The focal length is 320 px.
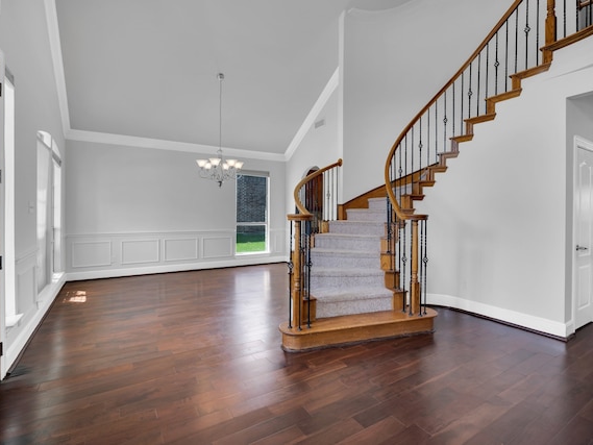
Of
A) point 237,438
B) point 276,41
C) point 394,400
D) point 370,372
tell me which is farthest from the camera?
point 276,41

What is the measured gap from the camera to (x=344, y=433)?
1765mm

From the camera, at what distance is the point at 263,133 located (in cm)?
711

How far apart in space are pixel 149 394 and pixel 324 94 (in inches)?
230

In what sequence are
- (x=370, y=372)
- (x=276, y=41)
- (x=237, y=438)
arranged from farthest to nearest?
(x=276, y=41) → (x=370, y=372) → (x=237, y=438)

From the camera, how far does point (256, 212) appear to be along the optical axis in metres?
7.96

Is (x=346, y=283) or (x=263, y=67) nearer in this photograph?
(x=346, y=283)

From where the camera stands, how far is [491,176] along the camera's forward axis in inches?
146

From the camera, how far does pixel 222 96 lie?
228 inches

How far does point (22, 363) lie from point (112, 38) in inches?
161

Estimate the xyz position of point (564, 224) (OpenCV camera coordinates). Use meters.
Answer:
(2.64, 0.02, 3.15)

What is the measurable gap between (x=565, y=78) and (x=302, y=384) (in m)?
3.70

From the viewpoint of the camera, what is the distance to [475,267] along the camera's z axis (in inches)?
153

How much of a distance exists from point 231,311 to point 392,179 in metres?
3.36

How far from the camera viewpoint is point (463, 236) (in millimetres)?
3978

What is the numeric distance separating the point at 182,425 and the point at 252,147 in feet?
21.1

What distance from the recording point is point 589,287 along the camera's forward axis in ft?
11.7

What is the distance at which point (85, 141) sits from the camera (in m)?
5.97

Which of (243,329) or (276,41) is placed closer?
(243,329)

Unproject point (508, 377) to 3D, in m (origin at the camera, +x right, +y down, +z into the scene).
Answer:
(1.58, 1.16, 2.38)

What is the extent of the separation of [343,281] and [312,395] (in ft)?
5.22

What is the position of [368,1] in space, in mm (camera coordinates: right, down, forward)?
(1122, -3454, 4959)

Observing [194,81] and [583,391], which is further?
[194,81]
